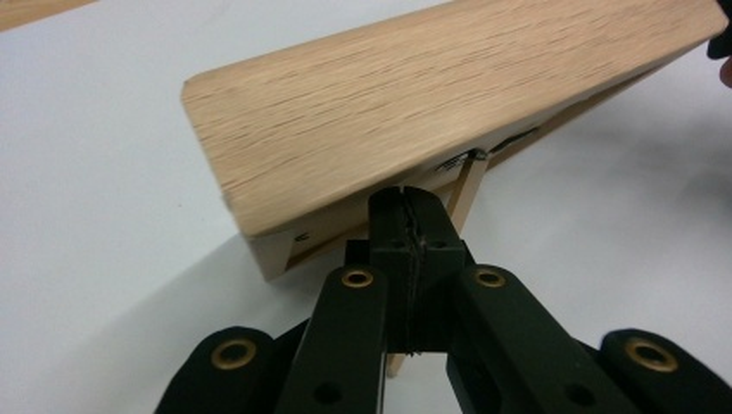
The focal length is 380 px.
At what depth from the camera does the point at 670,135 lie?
22.9cm

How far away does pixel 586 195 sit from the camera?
0.200 metres

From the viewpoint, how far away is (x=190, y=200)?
0.616 ft

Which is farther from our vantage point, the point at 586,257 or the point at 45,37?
the point at 45,37

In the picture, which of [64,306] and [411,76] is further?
[64,306]

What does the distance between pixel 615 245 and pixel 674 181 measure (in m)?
0.064

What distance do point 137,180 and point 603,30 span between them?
20.8cm

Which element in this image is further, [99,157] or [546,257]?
[99,157]

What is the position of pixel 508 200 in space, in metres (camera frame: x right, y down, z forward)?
(0.074, -0.003, 0.196)

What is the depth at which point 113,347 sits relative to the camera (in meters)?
0.148

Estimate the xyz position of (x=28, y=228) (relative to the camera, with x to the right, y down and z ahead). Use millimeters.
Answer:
(-159, 10, 175)

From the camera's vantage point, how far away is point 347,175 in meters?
0.072

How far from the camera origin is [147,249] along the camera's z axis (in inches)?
6.77

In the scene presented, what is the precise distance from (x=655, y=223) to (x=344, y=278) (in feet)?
0.647

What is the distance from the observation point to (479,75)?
0.082m

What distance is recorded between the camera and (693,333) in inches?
6.30

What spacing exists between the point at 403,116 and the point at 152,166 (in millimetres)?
173
